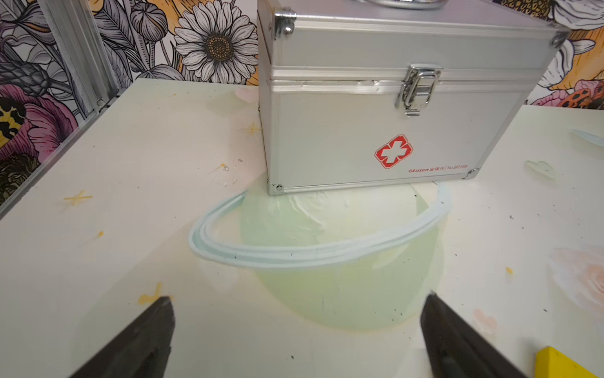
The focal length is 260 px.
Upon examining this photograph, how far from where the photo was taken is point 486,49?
0.686ft

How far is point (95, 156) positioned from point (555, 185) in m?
0.564

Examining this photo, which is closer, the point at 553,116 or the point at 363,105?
the point at 363,105

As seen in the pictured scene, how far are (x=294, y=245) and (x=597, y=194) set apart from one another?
0.391 meters

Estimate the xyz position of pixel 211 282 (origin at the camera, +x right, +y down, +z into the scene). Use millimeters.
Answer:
(-72, 68, 217)

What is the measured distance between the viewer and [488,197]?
312mm

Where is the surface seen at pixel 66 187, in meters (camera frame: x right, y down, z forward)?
(-0.237, -0.003, 0.265)

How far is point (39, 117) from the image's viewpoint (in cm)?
31.7

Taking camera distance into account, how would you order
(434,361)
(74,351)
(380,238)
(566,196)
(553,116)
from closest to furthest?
(434,361)
(74,351)
(380,238)
(566,196)
(553,116)

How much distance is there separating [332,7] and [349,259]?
0.639ft

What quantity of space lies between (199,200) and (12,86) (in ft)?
0.810

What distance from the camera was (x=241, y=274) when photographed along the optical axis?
224 mm

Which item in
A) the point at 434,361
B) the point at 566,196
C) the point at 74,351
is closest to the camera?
the point at 434,361

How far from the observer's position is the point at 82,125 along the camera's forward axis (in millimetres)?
368

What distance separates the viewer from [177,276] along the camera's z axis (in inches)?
8.58

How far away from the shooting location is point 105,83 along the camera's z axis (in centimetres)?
39.7

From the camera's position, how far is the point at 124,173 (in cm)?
28.7

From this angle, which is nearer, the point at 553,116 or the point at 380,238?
the point at 380,238

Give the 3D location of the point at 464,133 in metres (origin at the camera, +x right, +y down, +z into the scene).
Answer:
(0.168, -0.055, 0.270)

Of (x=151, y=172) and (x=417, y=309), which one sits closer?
(x=417, y=309)

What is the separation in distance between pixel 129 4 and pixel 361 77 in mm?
371

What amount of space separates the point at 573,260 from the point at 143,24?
59.2 cm

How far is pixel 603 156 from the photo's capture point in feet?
1.307
